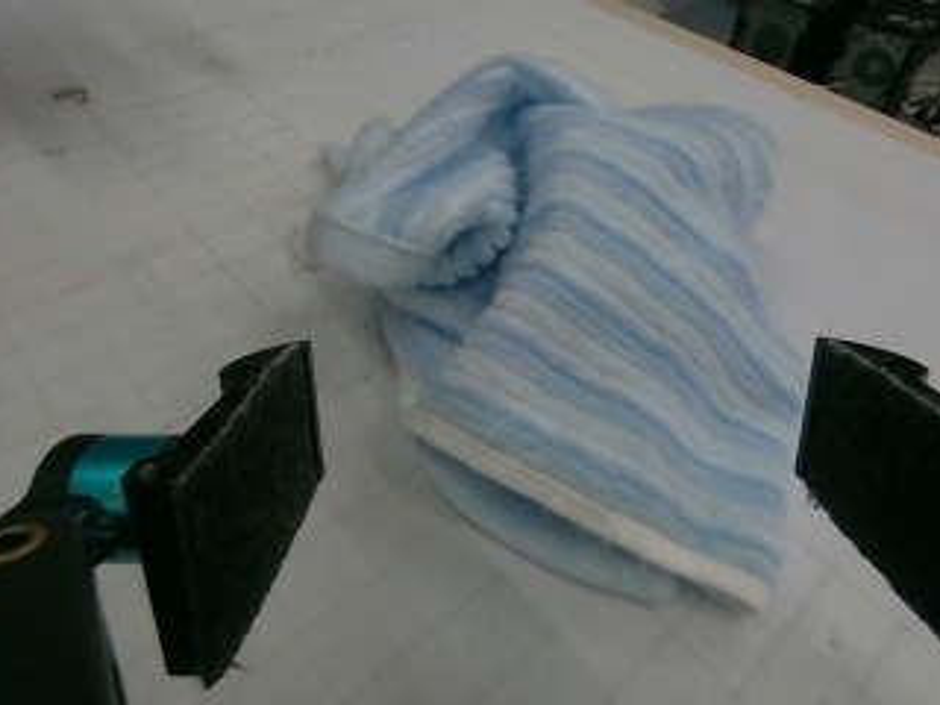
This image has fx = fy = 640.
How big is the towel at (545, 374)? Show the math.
True span ≈ 14.1 cm
Edges: (522, 547), (586, 79)
Apparent span = √((586 − 522)² + (547 − 79)²) = 472 px
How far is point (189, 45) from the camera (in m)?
0.369
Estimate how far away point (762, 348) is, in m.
0.188
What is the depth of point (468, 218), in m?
0.169
